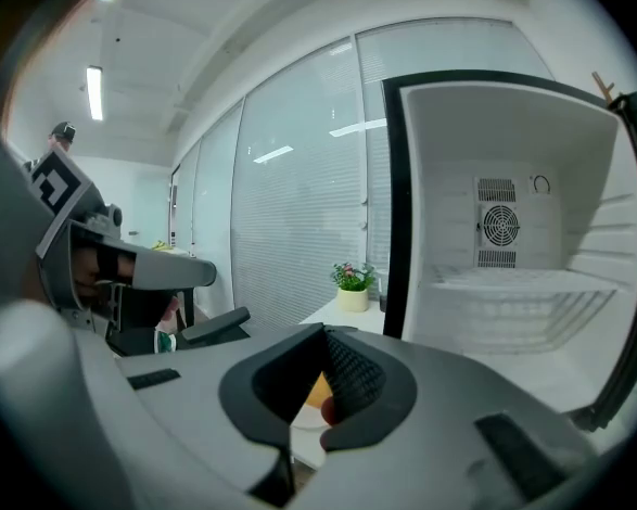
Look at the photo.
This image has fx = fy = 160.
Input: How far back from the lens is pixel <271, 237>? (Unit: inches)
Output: I'd estimate 39.0 inches.
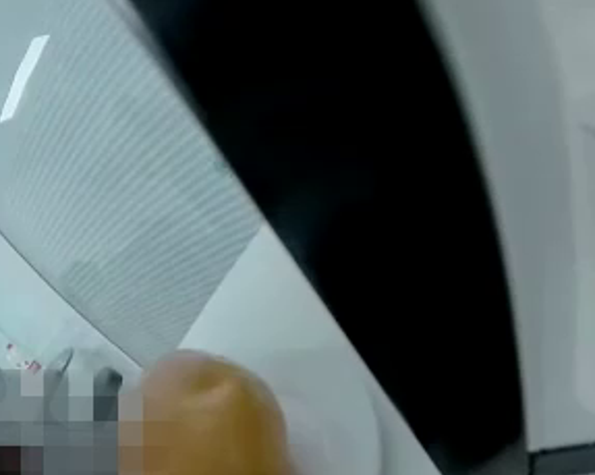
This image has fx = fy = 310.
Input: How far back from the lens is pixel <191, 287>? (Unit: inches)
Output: I'd estimate 33.1 inches.
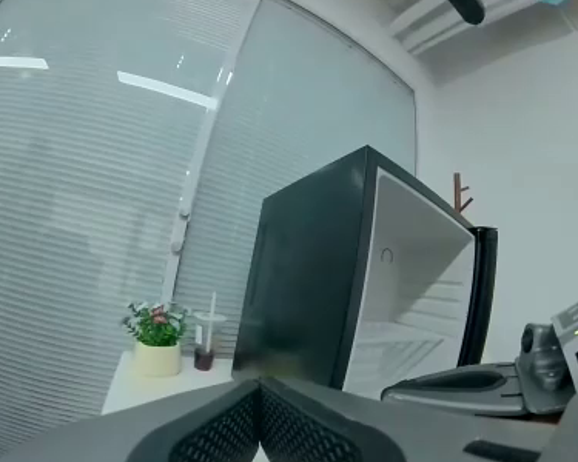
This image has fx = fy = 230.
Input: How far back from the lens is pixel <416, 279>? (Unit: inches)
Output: I'd estimate 22.2 inches.
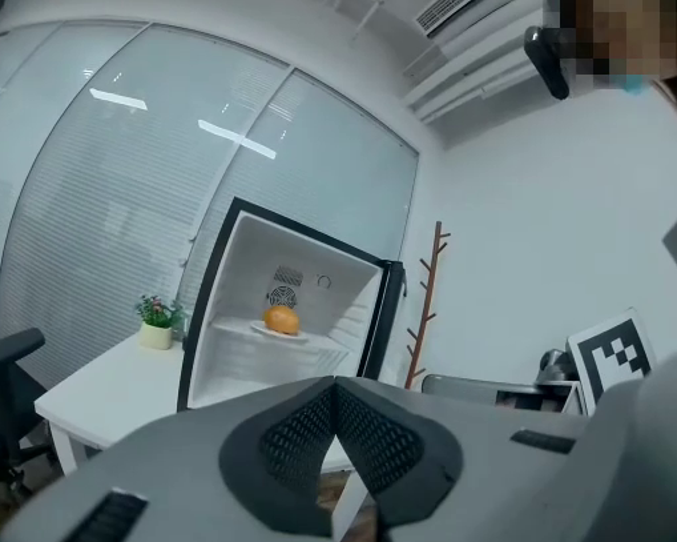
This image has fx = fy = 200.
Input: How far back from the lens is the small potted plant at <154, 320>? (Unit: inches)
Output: I'd estimate 21.6 inches.
